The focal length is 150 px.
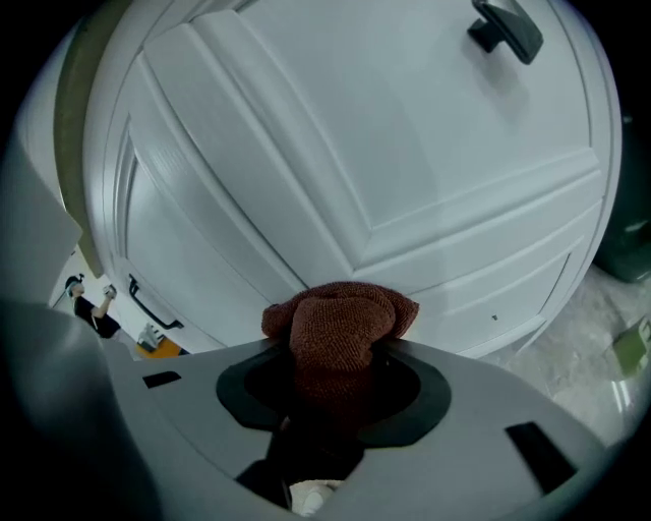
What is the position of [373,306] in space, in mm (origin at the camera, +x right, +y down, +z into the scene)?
(26, 29, 87)

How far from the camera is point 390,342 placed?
0.075 metres

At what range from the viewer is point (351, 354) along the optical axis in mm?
67

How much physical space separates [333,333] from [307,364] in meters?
0.021

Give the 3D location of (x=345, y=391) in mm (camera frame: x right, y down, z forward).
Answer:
(8, 64, 61)

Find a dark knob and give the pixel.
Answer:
(507, 31)

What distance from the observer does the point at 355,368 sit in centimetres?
6.5

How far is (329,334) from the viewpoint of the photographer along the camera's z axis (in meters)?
0.072

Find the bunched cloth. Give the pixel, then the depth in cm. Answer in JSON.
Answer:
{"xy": [341, 320], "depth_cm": 7.7}

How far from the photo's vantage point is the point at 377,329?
0.080 meters

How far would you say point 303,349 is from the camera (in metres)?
0.071

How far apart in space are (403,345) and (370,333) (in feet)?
0.061

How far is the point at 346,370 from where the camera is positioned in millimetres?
64

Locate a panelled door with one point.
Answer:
(387, 153)

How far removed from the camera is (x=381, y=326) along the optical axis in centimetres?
8.2

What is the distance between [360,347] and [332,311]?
24mm
